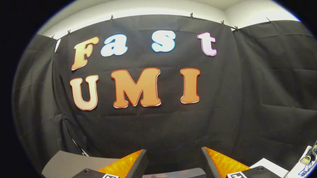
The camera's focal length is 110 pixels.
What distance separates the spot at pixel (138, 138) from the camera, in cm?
88.4 centimeters, roughly.
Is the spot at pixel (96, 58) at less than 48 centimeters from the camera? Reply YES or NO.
NO
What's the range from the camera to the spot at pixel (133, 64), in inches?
Maybe 35.8 inches.
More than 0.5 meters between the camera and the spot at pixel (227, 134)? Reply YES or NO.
YES
